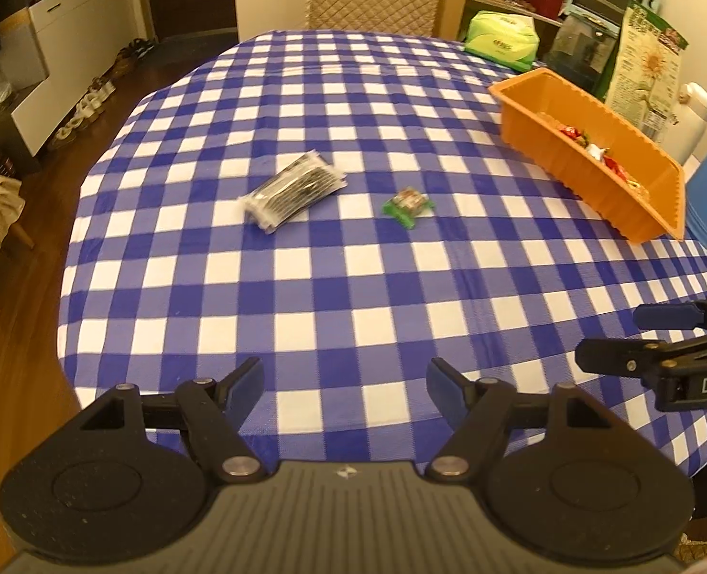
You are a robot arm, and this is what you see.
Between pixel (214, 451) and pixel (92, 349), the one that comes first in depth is pixel (214, 451).
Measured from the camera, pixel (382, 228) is 295 millimetres away.
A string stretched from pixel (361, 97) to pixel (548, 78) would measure 296 millimetres.
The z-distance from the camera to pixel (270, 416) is 211 millimetres.
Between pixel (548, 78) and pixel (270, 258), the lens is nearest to pixel (270, 258).
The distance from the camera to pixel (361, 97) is 405 millimetres.
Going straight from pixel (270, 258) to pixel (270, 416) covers 122 millimetres.
